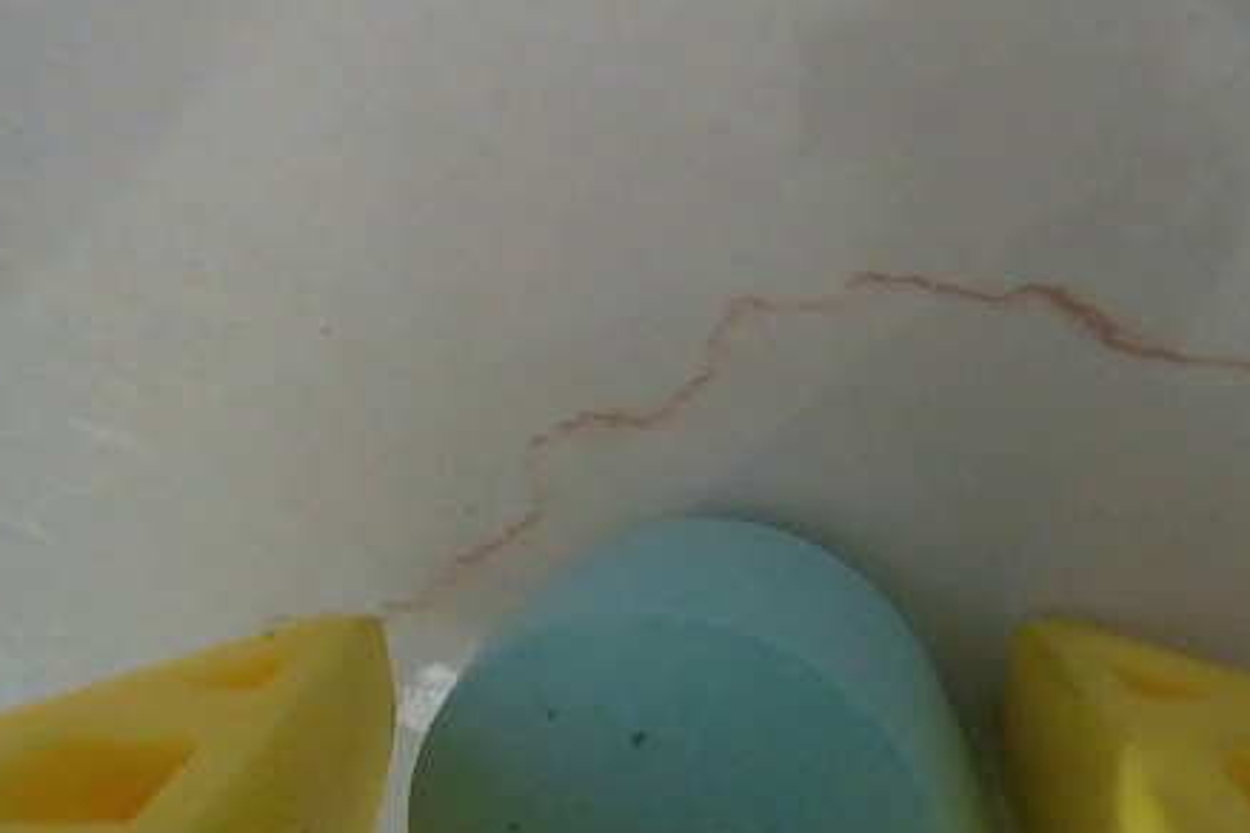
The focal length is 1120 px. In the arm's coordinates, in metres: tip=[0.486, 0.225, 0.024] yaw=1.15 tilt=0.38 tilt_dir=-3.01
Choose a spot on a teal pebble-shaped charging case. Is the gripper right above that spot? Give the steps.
Teal pebble-shaped charging case: pixel (700, 771)
Going straight down, the gripper lands at: (695, 673)
Offset right in the image ≈ 0.005 m
Offset up in the image ≈ 0.007 m, after correcting for the viewing angle (in raw pixels, the point is below the landing spot)
Image right, in the arm's axes = (cos(yaw), sin(yaw)) = (cos(1.15), sin(1.15)) = (0.408, 0.913)
Image up, in the arm's axes = (-sin(yaw), cos(yaw)) = (-0.913, 0.408)
Move = offset right × image right + offset up × image up = 0.005 × (0.408, 0.913) + 0.007 × (-0.913, 0.408) = (-0.004, 0.007) m
Target = tip + move = (0.486, 0.225) + (-0.004, 0.007) = (0.482, 0.232) m
Distance to move = √((-0.004)² + 0.007²) = 0.008 m
Lined up (within 0.02 m)? 0.008 < 0.02, so yes
